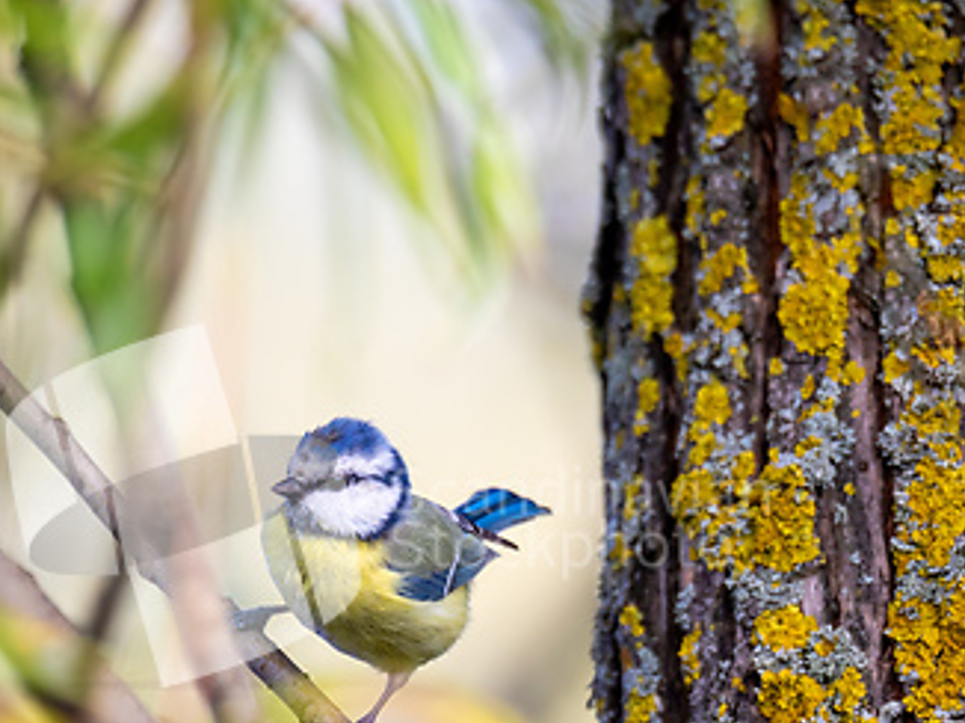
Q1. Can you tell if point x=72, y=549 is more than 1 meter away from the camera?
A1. nope

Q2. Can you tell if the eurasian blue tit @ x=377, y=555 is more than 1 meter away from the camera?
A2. nope

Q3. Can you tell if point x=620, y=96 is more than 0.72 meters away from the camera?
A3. nope

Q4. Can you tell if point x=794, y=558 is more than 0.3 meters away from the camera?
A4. yep

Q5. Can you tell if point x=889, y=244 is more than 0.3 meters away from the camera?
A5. yep

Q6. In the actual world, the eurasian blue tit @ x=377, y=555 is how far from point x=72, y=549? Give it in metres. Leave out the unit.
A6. 0.192

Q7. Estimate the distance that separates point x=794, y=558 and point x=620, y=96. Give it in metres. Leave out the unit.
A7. 0.139

